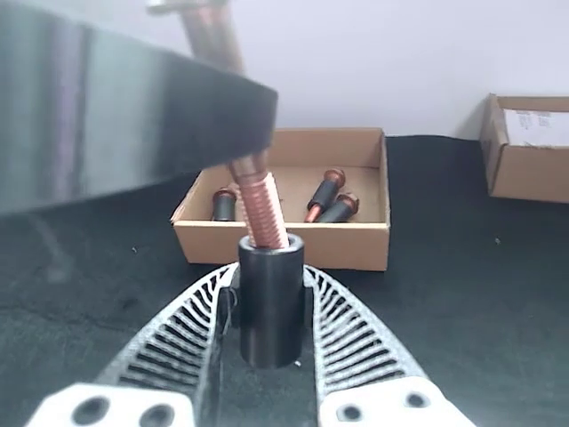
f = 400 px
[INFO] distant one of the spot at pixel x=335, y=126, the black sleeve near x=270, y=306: spot at pixel x=335, y=126
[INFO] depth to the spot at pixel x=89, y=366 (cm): 26
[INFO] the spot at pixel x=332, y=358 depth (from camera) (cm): 9
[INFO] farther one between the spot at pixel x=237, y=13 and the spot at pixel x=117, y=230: spot at pixel x=237, y=13
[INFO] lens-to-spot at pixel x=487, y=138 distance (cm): 39
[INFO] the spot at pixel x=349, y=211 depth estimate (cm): 32
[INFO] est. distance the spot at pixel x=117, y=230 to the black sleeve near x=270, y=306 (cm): 29
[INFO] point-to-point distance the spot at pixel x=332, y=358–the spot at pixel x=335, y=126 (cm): 40
